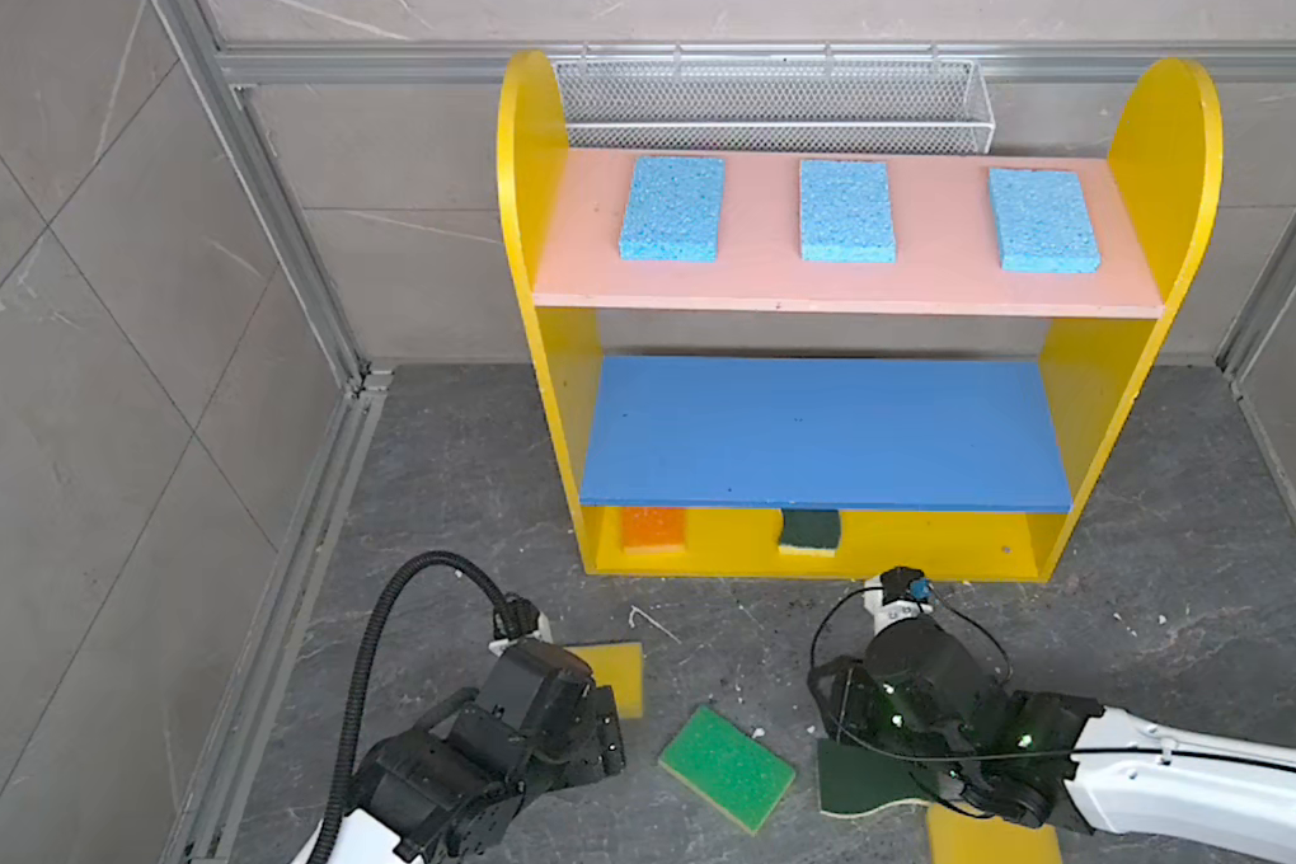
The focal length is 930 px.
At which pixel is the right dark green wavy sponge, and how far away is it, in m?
(802, 526), 1.029 m
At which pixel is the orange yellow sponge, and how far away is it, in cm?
(647, 527), 104.3 cm
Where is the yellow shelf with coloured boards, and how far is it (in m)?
(934, 355), 1.265 m
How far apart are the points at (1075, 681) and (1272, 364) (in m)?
0.563
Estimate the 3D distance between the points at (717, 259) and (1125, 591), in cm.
60.8
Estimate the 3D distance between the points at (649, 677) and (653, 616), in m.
0.074
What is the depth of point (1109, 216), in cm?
77.9
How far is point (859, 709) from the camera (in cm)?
74.0
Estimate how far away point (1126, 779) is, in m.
0.556
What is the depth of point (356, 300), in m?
1.187
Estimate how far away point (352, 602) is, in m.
1.011
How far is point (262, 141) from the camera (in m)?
1.000
